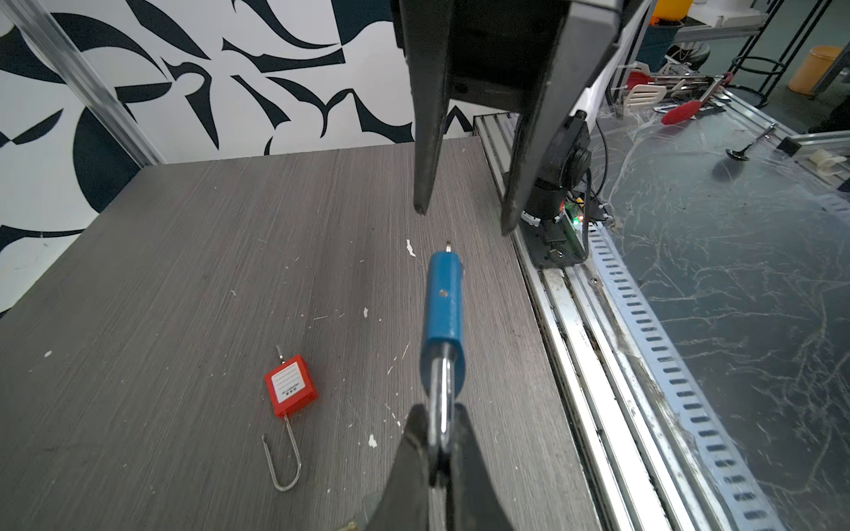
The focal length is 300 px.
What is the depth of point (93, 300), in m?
0.413
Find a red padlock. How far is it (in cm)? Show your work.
Position in the image: (293, 391)
Endpoints: (280, 365), (299, 410)
Span in the image = √((299 − 280)² + (410 − 365)²) = 49 px
Real span ≈ 4.8 cm
Depth = focal length × real span ÷ span in the image = 300 × 4.8 ÷ 49 = 29.4 cm
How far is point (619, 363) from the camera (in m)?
0.320
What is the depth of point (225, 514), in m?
0.259
